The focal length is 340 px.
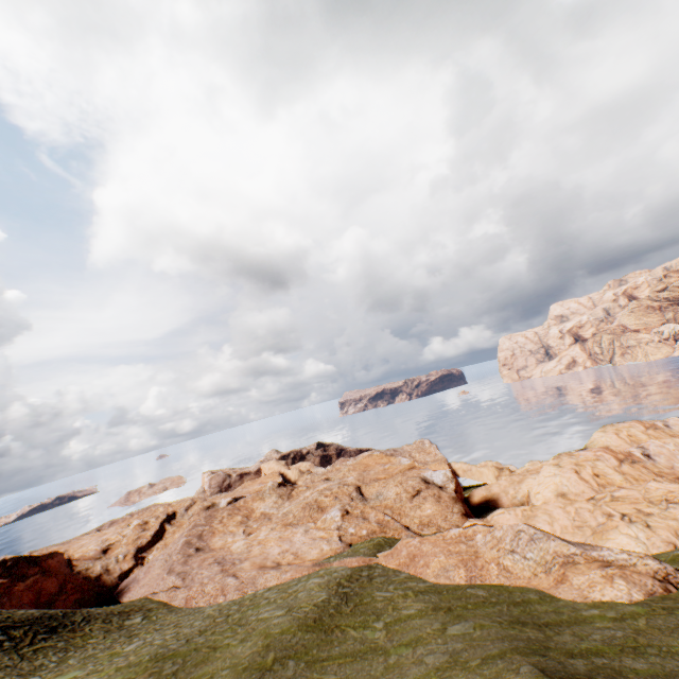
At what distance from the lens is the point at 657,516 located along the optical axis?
22359 mm

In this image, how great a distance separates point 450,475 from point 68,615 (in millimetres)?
38928

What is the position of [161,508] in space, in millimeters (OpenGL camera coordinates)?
(-35594, -33894, -68000)

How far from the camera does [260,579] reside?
94.6ft

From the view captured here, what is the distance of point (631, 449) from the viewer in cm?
3534

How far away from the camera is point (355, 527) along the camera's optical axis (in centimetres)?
3678

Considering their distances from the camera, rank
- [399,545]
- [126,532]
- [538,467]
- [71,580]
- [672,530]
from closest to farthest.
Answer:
1. [672,530]
2. [399,545]
3. [71,580]
4. [538,467]
5. [126,532]

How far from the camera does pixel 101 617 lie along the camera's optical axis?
87.7 ft

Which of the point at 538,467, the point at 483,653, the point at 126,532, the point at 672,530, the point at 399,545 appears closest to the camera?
the point at 483,653

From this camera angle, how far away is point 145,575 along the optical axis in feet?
140

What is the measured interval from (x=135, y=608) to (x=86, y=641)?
7.54m

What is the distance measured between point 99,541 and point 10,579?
27.2m

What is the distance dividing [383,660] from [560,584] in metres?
10.5

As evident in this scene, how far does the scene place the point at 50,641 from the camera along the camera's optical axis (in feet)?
73.2

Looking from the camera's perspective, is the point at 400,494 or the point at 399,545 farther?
the point at 400,494

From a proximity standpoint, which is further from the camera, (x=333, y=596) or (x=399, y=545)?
(x=399, y=545)

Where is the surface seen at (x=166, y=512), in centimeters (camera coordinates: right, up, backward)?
(-3296, -3296, -6450)

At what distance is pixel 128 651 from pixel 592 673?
2410cm

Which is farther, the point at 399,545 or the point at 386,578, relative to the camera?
the point at 399,545

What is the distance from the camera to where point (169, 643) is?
19.6m

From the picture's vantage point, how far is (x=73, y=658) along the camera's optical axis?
20.7m

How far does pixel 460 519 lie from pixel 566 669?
3032cm

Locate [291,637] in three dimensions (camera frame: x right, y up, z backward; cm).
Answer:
(-232, -1433, -1634)
